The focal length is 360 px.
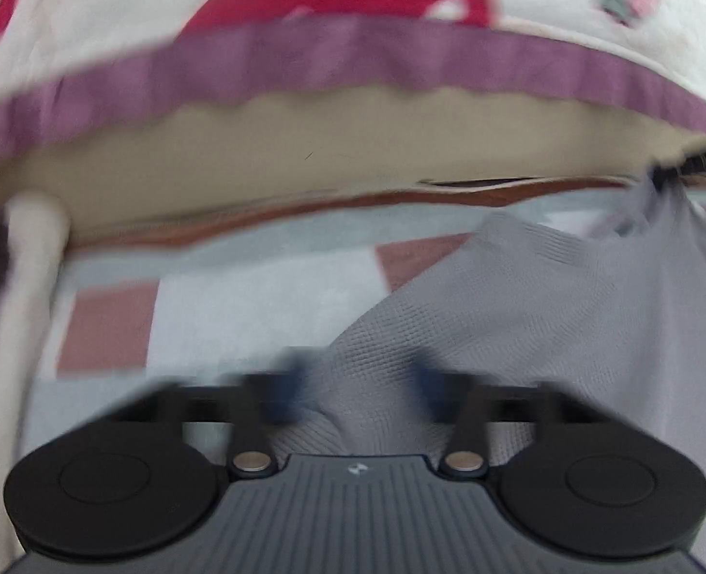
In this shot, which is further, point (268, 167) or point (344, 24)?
point (268, 167)

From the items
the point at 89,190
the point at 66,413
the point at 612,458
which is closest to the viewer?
the point at 612,458

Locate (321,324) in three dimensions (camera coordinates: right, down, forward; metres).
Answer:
(-0.016, 0.020, 0.188)

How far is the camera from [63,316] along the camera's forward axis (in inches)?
7.05

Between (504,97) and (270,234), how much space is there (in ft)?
0.60

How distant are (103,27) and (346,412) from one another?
0.700ft

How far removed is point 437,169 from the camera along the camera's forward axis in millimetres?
232

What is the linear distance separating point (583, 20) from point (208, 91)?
25.7 cm

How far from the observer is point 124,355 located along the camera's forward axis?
0.17 m

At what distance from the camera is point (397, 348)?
15.8 cm

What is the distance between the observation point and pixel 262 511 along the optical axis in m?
0.05

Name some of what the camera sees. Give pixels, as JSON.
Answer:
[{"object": "white post", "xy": [22, 312]}, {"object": "grey waffle-knit garment", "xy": [545, 312]}]

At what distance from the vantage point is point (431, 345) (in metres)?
0.16

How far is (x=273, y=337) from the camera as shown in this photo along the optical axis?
181 mm

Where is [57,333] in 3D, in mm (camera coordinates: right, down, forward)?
(-188, 31, 170)

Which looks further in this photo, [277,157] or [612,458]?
[277,157]

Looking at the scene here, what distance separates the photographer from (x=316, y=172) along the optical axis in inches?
8.55

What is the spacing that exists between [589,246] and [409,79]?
0.15 meters
